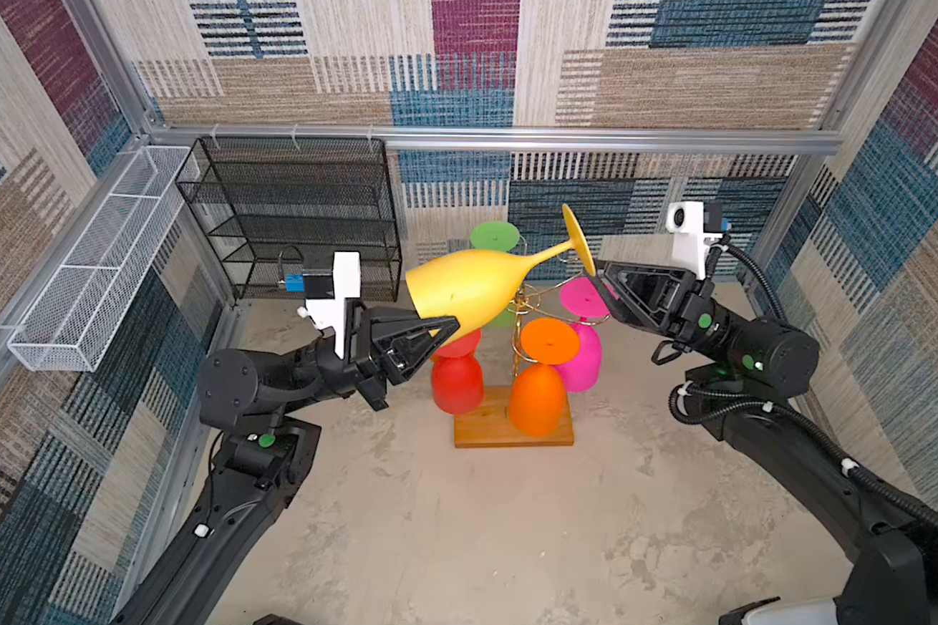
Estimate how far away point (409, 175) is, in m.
1.063
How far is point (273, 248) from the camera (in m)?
1.183
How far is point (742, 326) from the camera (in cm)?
55.3
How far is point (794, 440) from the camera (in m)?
0.527
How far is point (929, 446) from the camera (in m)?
0.793
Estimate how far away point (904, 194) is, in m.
0.821
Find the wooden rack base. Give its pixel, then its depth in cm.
(490, 424), 99.3 cm
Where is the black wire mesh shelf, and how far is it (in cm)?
(253, 204), 109.9 cm
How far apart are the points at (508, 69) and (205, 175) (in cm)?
55.5
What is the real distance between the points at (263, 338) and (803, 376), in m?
0.979
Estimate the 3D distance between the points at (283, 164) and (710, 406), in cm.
85.4
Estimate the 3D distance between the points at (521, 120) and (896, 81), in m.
0.580
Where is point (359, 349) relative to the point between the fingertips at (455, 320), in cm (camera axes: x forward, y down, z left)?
-3.2, 2.6, 8.4
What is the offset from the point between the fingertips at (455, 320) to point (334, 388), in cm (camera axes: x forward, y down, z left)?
0.2, 6.5, 11.5
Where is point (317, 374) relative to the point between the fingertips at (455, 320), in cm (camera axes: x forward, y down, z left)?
-0.6, 5.0, 12.8
